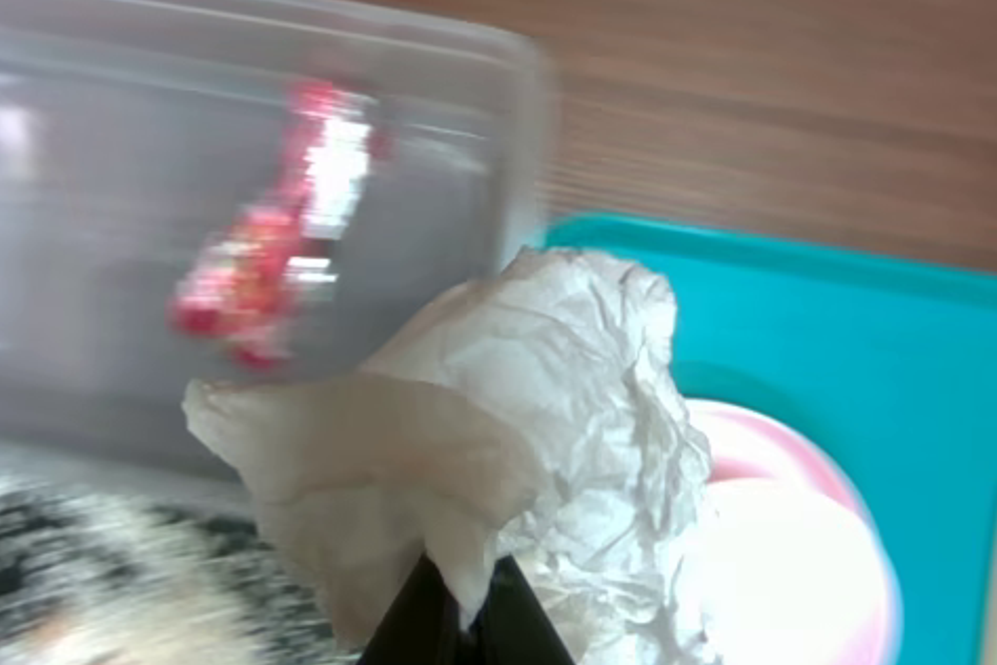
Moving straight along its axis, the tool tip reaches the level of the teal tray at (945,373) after 23.1 centimetres.
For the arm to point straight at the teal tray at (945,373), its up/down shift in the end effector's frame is 9.6 centimetres down.
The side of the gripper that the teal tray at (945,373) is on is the right.
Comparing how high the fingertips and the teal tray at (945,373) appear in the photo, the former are lower.
